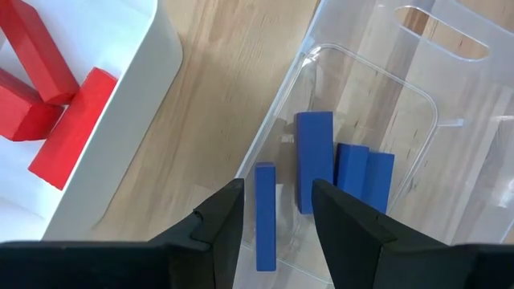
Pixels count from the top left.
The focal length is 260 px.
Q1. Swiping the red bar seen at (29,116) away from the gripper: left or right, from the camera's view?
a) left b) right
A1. a

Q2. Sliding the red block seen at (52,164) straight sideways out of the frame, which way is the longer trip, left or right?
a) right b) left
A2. a

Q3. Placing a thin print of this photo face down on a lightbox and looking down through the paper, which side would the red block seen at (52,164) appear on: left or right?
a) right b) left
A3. a

